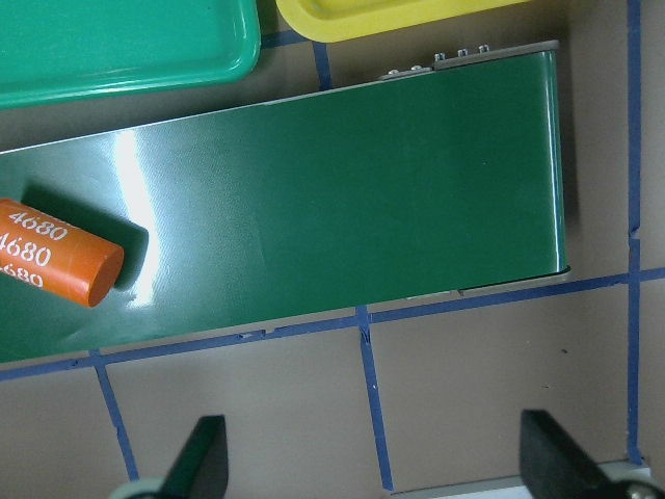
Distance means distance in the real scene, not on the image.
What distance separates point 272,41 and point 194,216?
0.481 feet

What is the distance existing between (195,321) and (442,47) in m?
0.27

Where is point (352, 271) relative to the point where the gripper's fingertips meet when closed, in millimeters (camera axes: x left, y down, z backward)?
(-1, -42, -179)

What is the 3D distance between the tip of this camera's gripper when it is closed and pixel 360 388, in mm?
293

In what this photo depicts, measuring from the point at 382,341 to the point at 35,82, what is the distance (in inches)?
13.70

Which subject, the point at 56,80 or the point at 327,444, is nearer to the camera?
the point at 56,80

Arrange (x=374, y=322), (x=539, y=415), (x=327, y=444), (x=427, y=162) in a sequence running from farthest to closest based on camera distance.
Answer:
(x=327, y=444), (x=374, y=322), (x=427, y=162), (x=539, y=415)

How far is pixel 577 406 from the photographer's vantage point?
0.45 meters

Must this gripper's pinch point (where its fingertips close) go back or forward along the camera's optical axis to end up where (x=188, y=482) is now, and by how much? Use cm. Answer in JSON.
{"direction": "back", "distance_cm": 5.0}

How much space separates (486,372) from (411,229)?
0.615ft

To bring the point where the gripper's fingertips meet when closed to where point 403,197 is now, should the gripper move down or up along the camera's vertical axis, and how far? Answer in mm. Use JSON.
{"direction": "up", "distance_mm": 93}

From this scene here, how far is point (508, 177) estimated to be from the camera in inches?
12.69

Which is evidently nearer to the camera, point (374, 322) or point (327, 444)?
point (374, 322)

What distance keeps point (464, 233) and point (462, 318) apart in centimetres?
12.0

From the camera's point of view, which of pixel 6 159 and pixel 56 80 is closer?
pixel 6 159

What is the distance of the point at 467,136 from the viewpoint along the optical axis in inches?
12.41

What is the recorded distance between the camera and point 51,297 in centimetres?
35.0

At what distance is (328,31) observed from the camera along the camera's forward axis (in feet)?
1.09

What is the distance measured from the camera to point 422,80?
306 millimetres

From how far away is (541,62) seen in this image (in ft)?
0.99

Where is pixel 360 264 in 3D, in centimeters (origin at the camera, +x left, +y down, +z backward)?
(-1.8, 1.0, -33.8)

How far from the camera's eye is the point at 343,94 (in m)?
0.31

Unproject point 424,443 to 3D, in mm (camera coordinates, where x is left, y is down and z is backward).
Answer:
(-86, 185, -462)

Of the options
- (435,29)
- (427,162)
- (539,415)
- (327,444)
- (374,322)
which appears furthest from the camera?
(327,444)

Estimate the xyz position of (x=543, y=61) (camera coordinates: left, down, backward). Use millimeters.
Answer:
(-132, -118, -303)

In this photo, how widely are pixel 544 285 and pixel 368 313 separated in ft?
0.51

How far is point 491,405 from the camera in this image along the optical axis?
1.478 ft
